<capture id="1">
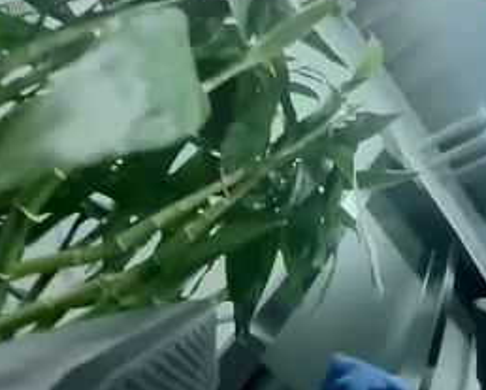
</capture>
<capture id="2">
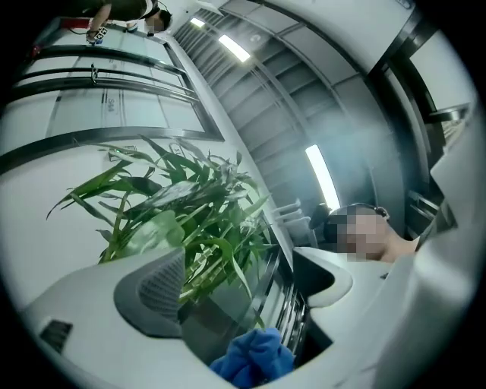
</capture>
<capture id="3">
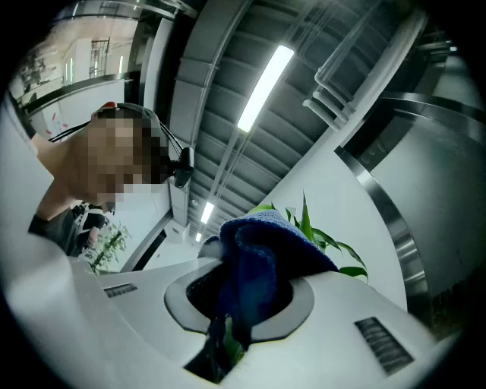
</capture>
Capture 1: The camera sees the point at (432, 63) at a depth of 1.7 m.
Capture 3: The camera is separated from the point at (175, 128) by 1.8 m.
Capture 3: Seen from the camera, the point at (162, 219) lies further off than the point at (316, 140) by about 2.9 m.
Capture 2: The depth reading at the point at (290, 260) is 2.0 m.
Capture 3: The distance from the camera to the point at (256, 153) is 2.1 m.
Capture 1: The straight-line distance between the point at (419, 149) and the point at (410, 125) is 0.2 m.
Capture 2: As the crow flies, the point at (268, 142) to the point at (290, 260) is 2.4 m.
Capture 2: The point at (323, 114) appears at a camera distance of 1.6 m.
